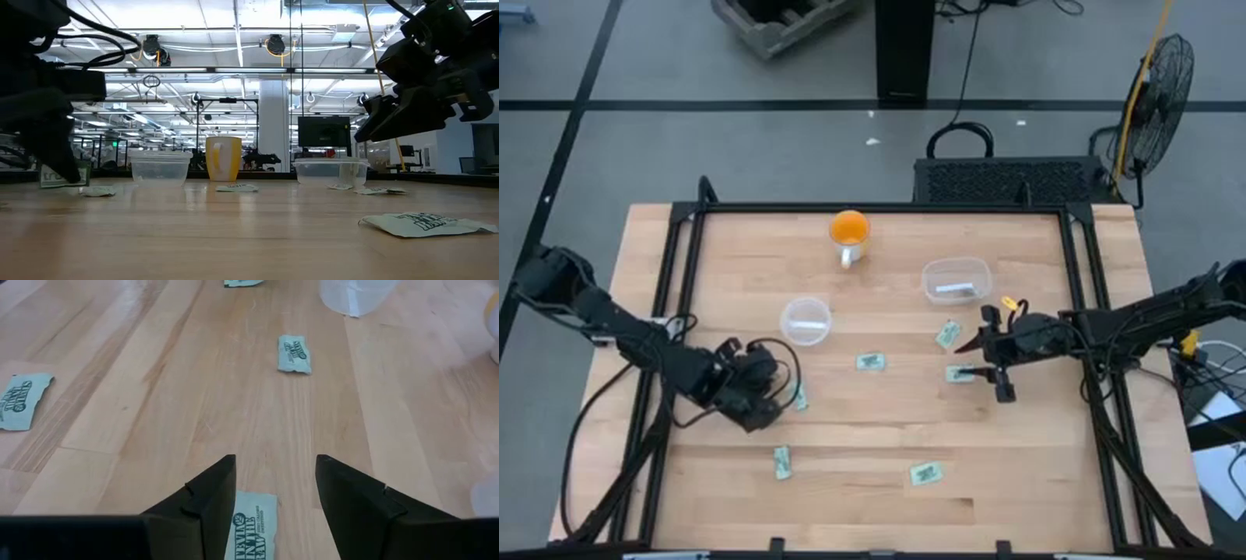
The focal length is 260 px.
**My fingers vs the sachet at (254, 533): how far apart, left to right (centimetres)? Format: JSON Use signs: + is right.**
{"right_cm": -0.8}

**How far does the arm still need to advance before the fingertips are even with the sachet at (254, 533) (centimetres)? Format: JSON**
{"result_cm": 3.3}

